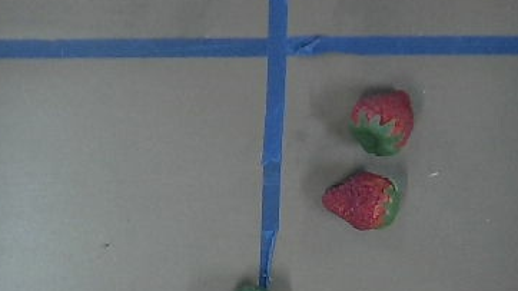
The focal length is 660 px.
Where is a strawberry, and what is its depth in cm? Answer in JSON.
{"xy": [364, 199], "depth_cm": 34.4}
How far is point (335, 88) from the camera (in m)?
0.355
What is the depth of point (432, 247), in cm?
37.9
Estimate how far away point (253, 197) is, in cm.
37.0
